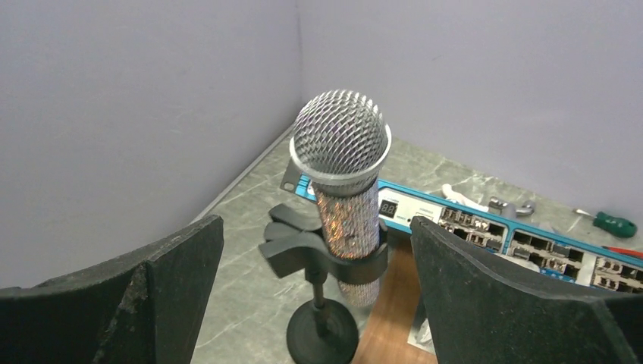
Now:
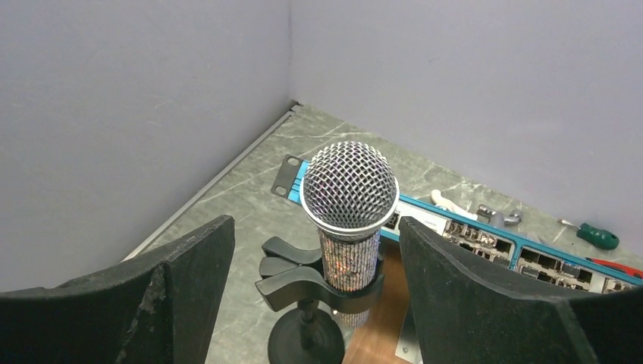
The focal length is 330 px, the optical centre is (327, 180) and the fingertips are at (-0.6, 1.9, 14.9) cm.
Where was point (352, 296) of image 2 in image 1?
[353, 264]
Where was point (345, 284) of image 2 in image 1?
[344, 250]
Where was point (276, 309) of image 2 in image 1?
[281, 276]
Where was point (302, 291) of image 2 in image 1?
[306, 259]
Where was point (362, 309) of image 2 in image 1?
[366, 279]
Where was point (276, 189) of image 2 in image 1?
[285, 185]
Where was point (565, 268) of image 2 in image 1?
[555, 248]
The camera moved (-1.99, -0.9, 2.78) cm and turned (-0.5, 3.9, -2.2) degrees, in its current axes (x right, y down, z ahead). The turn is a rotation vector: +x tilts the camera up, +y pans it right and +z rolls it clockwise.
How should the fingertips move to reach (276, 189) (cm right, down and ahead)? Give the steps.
Same point in image 1: (285, 185)
Lens distortion: small
Corrected for the turn = (285, 185) rotated by (0.5, -3.9, 2.2) degrees = (262, 180)
Shift in x = 262 - 276 = -14 px
Pixels from centre = 262 - 327 = -65 px
Depth = (focal length * move right - pixels from centre * move ahead) / shift = (330 * (-1.99) - (-65) * 2.78) / (-14) = (-656.7 - (-180.7)) / (-14) = -476 / (-14) = 34.0 cm
Right of the camera = (x - centre x) * depth / focal length = (276 - 327) * 34.0 / 330 = -5.3 cm
Down from the camera = (y - centre y) * depth / focal length = (189 - 180) * 34.0 / 330 = 0.9 cm
From the fingertips = (right, down, depth) - fingertips = (-5.3, 0.9, 34.0) - (-0.6, 1.9, 14.9) = (-4.7, -1.0, 19.1) cm
Would the fingertips close on that exact spot? no
